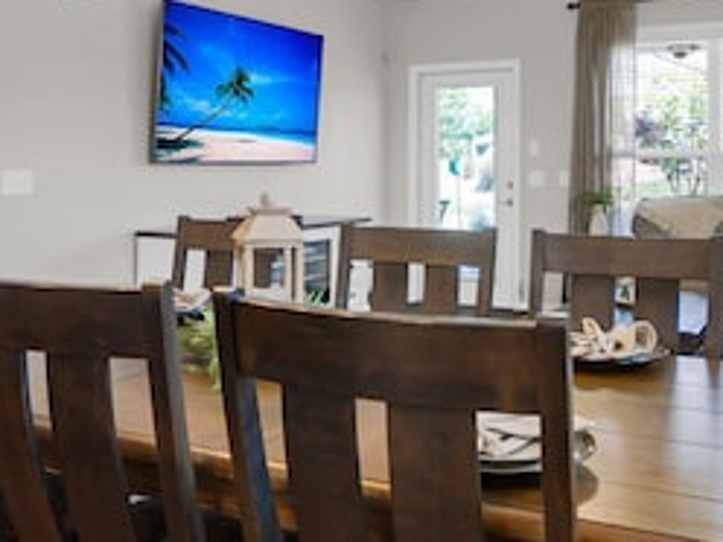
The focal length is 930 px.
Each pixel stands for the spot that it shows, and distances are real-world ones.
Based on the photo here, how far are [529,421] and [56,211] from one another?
3.51 m

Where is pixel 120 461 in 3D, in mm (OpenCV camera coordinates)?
(-348, 271, 1416)

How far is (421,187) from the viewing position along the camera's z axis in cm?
753

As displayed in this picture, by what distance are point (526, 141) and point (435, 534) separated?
610cm

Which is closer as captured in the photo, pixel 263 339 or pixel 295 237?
pixel 263 339

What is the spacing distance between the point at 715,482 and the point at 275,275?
73.7 inches

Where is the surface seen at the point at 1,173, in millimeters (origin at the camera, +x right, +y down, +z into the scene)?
(-1605, -449, 4184)

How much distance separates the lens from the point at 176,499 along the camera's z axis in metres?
1.36

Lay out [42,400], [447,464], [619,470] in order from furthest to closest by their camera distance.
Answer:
[42,400] → [619,470] → [447,464]

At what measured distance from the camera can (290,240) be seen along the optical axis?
6.66 ft

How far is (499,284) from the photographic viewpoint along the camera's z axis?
7217mm

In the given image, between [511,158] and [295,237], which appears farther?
[511,158]

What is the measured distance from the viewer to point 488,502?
4.06 feet

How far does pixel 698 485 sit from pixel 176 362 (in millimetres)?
737

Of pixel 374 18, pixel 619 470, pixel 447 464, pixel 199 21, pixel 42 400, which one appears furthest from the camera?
pixel 374 18

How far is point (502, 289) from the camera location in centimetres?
724

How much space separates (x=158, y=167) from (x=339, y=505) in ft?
13.6

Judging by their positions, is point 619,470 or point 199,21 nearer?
point 619,470

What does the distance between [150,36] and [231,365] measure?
4.12 m

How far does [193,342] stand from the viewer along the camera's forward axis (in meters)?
2.06

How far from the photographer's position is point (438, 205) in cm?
752

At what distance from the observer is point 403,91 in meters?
7.46

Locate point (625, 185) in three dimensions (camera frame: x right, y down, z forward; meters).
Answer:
(1.91, -0.63, 6.59)
